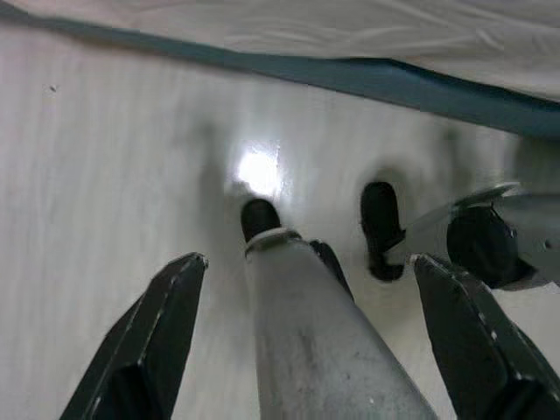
Operator: Is the point at <139, 368> nearer than 10 centimeters to the camera or not?
Robot: Yes.
Operator: What's the range from the camera to the pale floor at <106, 174> (cm)?
Robot: Its depth is about 60.2 centimeters.
Operator: What margin of depth does the point at <432, 197> have over the point at <388, 249> (cm)?
Robot: The point at <432, 197> is farther by 10.5 centimeters.
